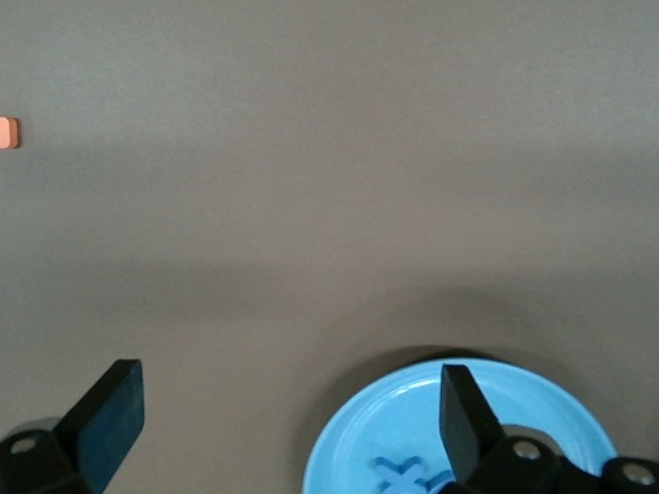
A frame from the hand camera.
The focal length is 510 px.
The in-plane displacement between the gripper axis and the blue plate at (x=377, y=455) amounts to 4.5 cm to the right and 12.6 cm down.
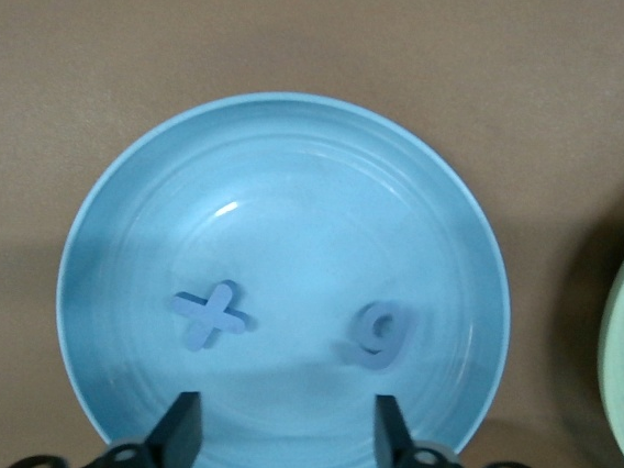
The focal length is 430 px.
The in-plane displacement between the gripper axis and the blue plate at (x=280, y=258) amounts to 0.6 cm to the left and 6.1 cm up.
